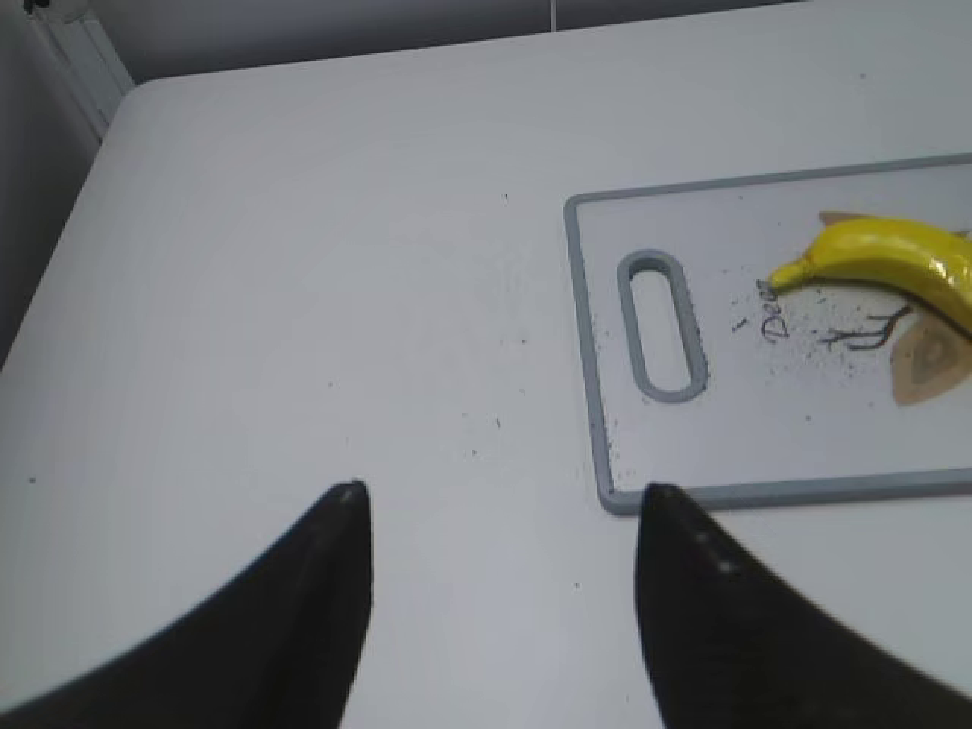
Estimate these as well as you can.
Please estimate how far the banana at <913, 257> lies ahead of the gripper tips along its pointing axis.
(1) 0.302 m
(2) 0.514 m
1
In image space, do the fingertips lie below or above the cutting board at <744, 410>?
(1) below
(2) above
1
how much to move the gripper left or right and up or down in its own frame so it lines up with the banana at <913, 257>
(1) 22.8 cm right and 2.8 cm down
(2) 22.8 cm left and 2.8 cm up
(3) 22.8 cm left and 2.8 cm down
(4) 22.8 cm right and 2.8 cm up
1
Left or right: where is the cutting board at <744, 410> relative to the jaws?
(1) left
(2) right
2
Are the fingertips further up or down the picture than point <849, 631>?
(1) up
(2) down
1
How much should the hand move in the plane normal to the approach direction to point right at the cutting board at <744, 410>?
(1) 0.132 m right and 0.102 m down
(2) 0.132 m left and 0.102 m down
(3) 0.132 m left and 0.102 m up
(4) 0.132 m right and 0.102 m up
1
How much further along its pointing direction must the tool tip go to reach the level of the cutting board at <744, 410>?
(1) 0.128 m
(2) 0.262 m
2
